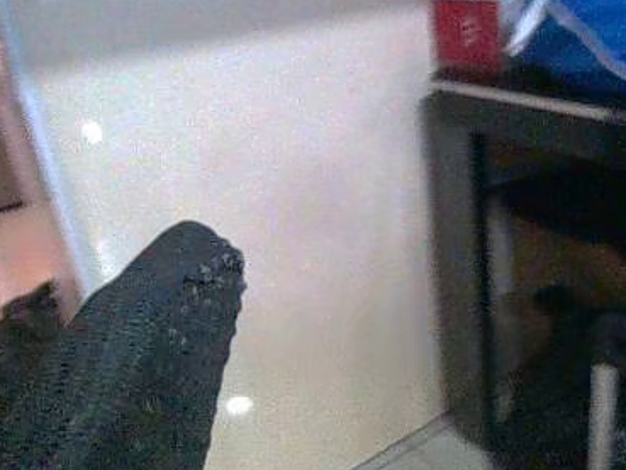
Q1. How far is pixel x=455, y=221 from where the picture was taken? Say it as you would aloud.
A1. one hundred five centimetres

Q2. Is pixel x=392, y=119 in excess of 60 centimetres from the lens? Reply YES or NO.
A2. YES

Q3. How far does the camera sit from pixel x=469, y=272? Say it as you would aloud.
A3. one hundred six centimetres

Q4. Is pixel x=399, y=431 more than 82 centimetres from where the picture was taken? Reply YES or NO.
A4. YES

